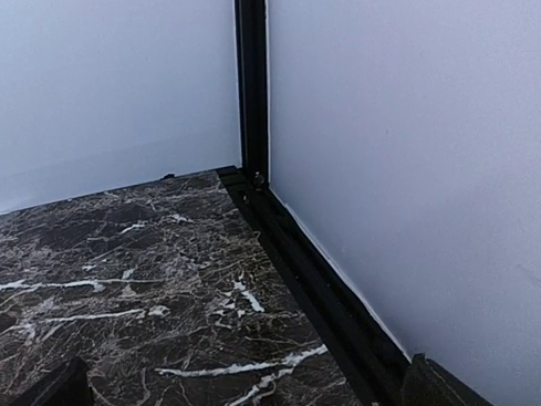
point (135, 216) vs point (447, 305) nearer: Point (447, 305)
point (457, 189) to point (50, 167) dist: 45 cm
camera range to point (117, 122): 44 cm
